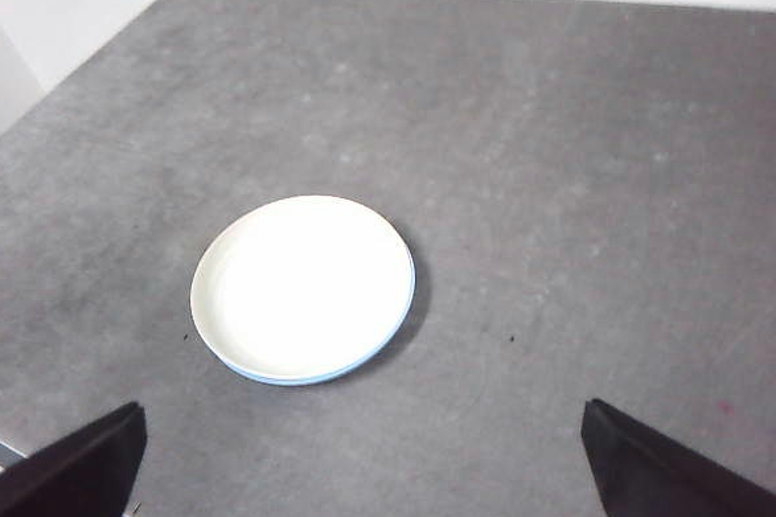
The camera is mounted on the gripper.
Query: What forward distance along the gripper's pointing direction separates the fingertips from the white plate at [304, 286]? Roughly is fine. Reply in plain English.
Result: Measured along the approach axis, the fingertips are short of the white plate by 41cm.
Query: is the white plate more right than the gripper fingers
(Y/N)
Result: N
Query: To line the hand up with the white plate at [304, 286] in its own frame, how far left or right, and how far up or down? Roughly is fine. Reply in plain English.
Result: The alignment correction needed for the white plate at [304, 286] in the gripper's own frame is 6cm to the left and 14cm down.
